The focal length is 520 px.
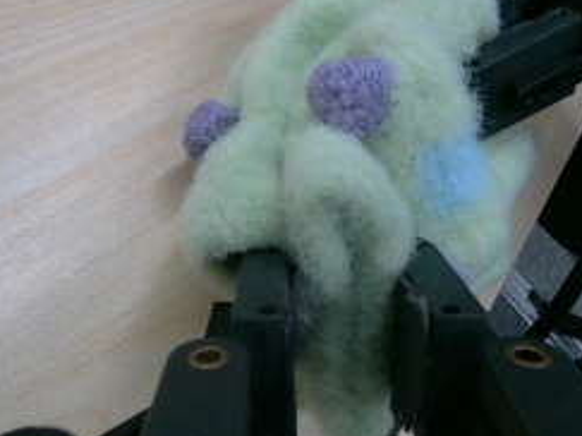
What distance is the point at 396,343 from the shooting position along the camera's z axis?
3.43 inches

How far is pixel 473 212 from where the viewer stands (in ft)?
0.320

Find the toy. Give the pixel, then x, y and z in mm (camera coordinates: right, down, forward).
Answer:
(350, 190), at (10, -4, 83)

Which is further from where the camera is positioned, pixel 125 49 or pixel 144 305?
pixel 125 49

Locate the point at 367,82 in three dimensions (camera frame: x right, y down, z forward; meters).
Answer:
(0.013, -0.023, 0.090)

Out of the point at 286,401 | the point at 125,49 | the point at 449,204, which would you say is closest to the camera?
the point at 286,401

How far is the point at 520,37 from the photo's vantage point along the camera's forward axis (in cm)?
11.5

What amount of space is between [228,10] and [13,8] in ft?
0.215

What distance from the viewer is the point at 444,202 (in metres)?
0.096

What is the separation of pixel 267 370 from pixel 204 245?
2.7 centimetres

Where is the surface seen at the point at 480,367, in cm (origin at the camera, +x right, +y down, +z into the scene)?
(2.6, 2.0, 6.9)

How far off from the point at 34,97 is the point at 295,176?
0.250ft

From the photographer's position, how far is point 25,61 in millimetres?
128

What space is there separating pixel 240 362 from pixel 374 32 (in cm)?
6.7

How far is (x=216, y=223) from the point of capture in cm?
8.9

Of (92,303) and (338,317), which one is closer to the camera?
(338,317)

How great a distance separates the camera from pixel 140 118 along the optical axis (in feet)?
0.451

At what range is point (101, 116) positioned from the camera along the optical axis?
0.132 m
